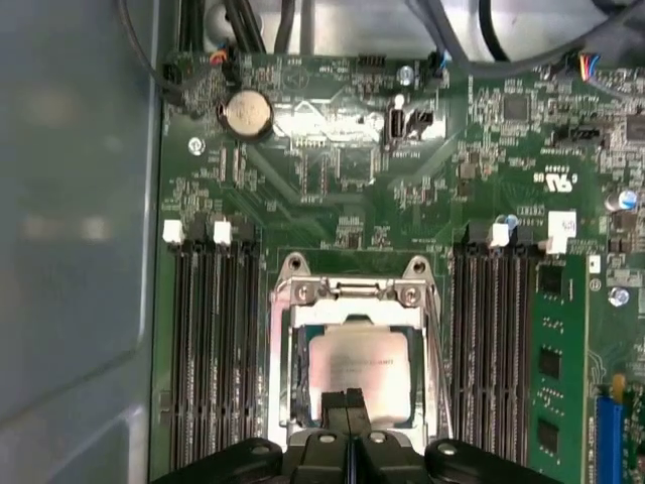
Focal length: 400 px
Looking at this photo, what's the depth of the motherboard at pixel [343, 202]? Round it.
~0.18 meters

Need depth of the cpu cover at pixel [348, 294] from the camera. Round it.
~0.17 meters

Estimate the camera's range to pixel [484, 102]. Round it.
~0.18 meters

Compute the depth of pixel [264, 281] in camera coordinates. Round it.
~0.18 meters

